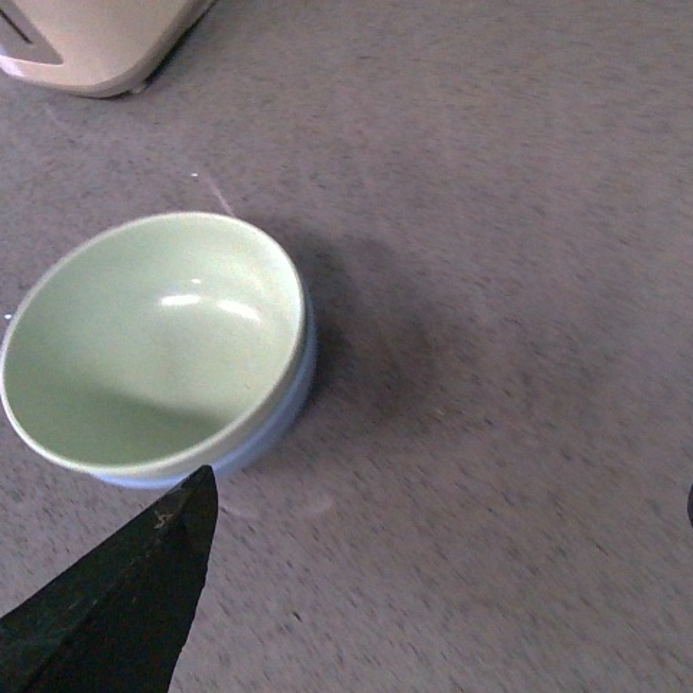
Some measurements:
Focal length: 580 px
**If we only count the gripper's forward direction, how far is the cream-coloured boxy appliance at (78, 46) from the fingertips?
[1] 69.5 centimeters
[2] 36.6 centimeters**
[2]

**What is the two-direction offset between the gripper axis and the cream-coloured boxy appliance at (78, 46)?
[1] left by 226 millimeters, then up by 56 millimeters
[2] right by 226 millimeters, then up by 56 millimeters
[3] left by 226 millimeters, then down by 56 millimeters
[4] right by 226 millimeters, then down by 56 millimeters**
[1]

